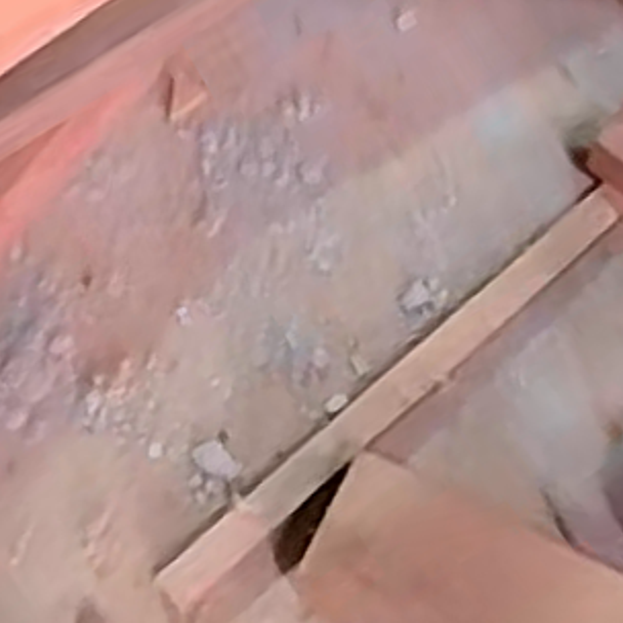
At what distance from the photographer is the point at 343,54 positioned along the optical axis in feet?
2.747

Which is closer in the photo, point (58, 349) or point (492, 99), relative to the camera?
point (58, 349)

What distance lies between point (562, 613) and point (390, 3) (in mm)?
432

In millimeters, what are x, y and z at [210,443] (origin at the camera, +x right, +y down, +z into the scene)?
(-58, 75, 719)

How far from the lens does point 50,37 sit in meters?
0.721

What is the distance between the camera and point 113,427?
727mm

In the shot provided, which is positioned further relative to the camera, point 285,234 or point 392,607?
point 285,234

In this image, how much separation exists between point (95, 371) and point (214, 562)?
5.44 inches

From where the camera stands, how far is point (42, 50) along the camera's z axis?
2.386 feet

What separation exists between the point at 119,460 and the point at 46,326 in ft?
0.320

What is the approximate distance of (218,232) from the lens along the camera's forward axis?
78.6 centimetres

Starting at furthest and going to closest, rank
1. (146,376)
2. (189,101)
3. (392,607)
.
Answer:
1. (189,101)
2. (146,376)
3. (392,607)

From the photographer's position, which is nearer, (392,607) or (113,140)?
(392,607)

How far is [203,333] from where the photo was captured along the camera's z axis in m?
0.754

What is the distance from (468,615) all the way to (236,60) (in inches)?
15.59

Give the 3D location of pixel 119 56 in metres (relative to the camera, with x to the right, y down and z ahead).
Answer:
(-0.116, -0.155, 0.751)

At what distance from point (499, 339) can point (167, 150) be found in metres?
0.248

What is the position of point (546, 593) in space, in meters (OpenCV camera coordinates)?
(0.122, 0.145, 0.650)

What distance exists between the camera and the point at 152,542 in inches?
27.27

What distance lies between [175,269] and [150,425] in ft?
0.339

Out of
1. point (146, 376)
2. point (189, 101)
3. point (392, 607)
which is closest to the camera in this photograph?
point (392, 607)

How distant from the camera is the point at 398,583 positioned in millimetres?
666

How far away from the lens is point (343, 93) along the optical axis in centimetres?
82.5
